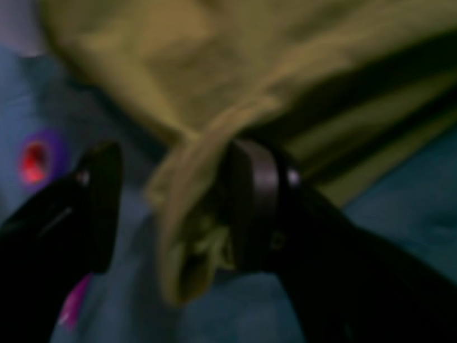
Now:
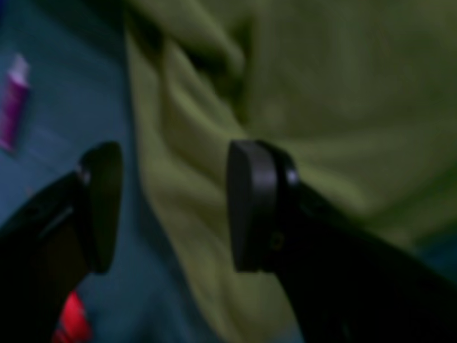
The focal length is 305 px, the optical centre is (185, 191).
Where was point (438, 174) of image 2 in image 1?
out of view
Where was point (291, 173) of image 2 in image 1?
on the gripper
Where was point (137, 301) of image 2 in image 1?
out of view
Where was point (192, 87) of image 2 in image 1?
hidden
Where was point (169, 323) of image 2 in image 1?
out of view
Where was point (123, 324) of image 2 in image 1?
out of view
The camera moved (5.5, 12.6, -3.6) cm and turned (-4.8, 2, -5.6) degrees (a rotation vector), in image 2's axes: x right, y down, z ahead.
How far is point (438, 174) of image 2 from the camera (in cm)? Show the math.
Same point in image 1: out of view, so can't triangulate
Depth by eye ~ 14.8 cm
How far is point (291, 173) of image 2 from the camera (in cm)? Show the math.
Same point in image 1: it moves with the camera, so can't triangulate
Depth by eye ~ 8.2 cm
